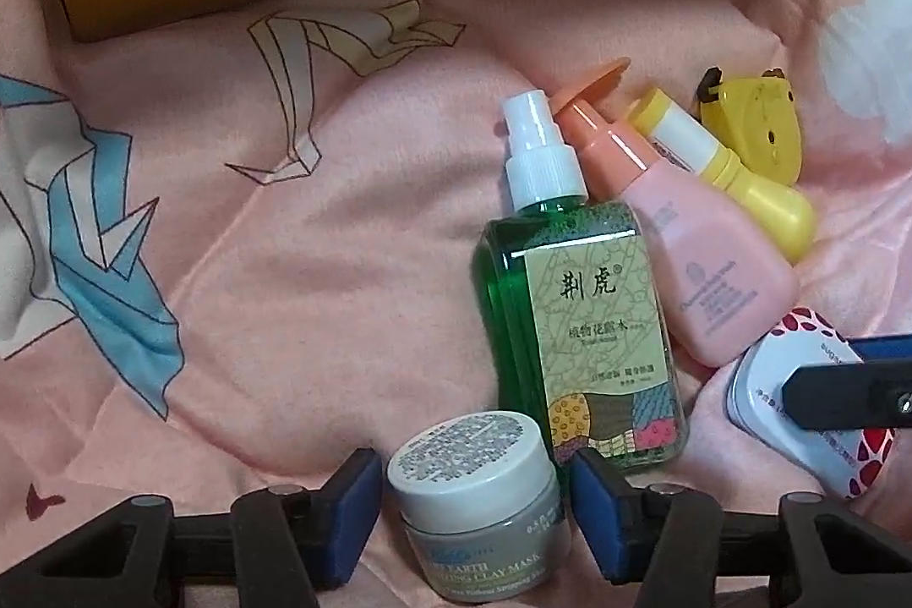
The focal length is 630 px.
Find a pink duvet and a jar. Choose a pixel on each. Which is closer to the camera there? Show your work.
Pink duvet: pixel (177, 262), depth ~ 15.2 cm
Jar: pixel (473, 483), depth ~ 12.4 cm
Depths: 12.4 < 15.2
Answer: jar
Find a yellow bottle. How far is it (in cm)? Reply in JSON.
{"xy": [778, 208], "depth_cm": 20.3}
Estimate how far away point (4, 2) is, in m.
0.113
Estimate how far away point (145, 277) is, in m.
0.147
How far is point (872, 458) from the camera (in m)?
0.161
